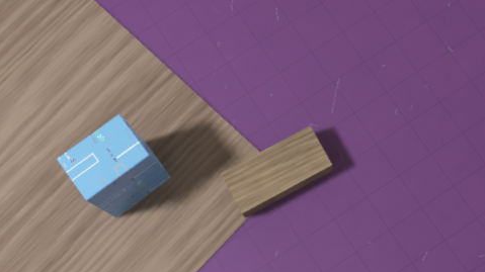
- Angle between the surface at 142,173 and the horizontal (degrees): 90°
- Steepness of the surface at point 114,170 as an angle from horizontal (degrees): 1°
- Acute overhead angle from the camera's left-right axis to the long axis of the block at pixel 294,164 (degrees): 28°
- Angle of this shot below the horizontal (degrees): 75°
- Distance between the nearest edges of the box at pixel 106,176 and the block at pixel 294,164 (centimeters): 5.4cm
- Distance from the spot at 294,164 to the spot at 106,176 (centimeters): 18.4cm
